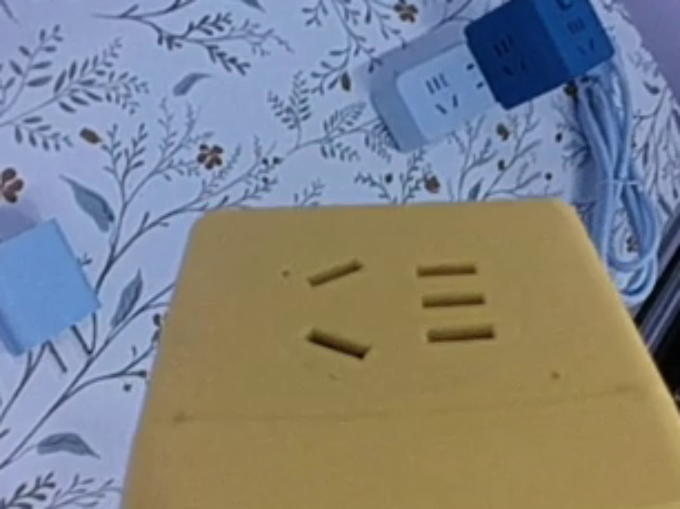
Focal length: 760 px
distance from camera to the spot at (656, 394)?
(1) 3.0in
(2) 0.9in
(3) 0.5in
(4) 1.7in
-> 1
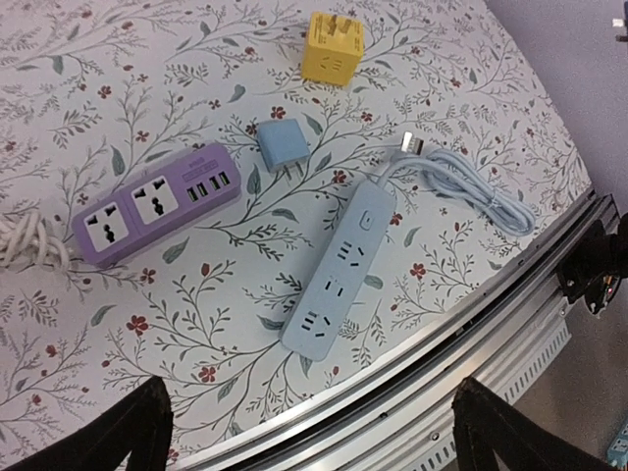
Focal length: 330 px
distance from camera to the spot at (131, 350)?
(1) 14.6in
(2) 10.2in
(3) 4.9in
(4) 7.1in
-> 2
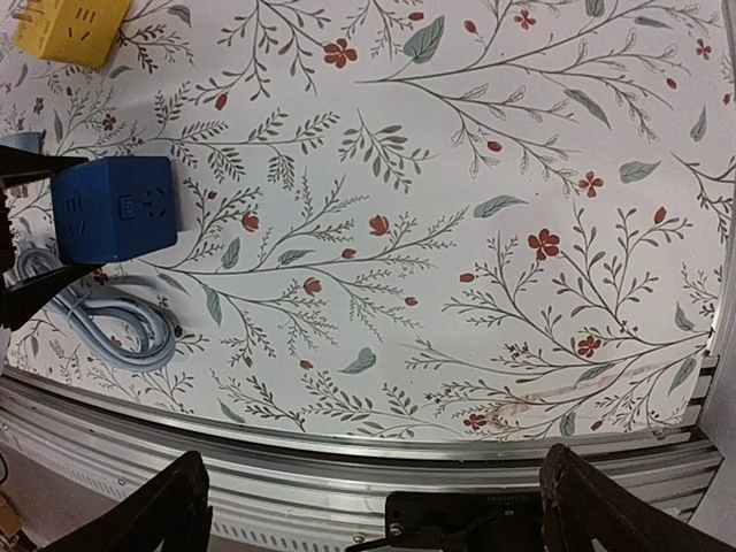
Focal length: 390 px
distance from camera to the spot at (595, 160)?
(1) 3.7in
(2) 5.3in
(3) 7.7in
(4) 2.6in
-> 3
